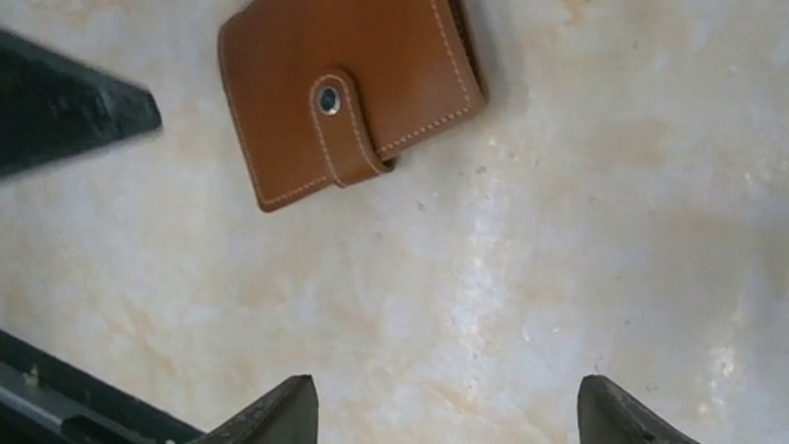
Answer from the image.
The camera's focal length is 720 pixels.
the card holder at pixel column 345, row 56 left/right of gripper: Left
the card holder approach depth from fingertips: 13.8 centimeters
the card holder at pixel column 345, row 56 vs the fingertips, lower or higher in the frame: Higher
